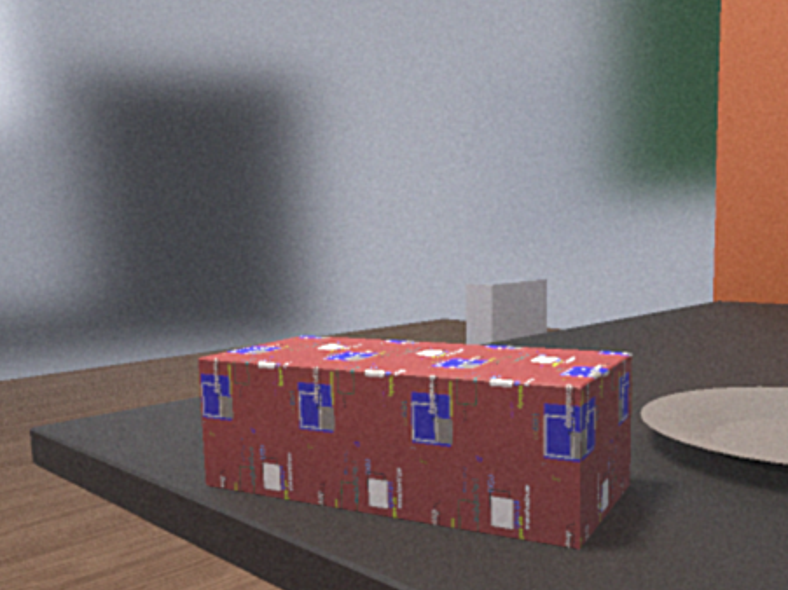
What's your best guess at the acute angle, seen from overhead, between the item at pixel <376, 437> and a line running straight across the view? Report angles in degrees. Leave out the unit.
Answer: 30
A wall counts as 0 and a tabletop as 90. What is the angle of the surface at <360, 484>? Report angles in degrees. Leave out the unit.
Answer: 0
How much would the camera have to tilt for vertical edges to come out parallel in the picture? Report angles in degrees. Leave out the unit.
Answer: 5
